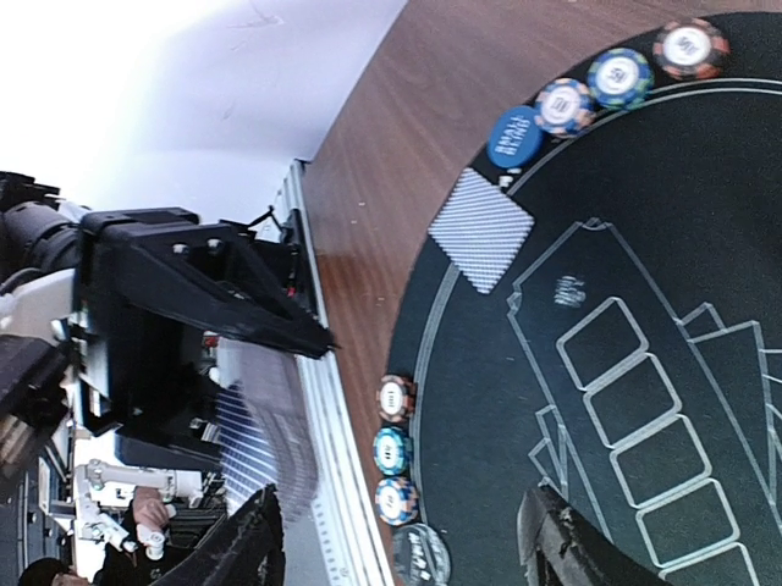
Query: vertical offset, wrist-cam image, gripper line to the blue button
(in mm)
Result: 77 up
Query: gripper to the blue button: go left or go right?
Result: right
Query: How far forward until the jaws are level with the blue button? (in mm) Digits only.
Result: 224
